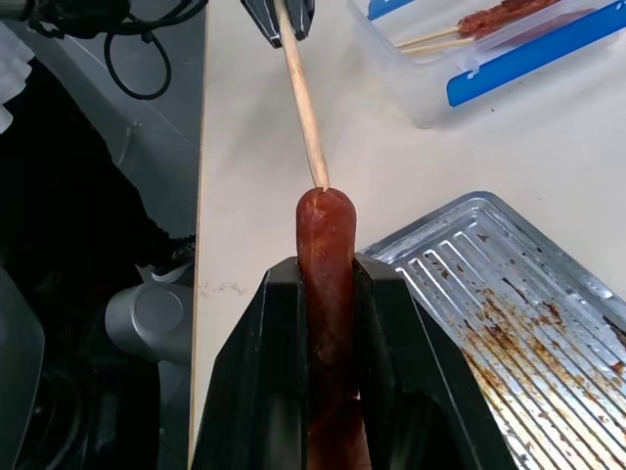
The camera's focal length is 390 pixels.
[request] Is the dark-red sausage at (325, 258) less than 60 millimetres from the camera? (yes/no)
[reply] No
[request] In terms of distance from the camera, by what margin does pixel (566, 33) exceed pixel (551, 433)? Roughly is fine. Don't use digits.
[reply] One hundred one millimetres
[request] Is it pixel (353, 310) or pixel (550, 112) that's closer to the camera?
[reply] Pixel (353, 310)
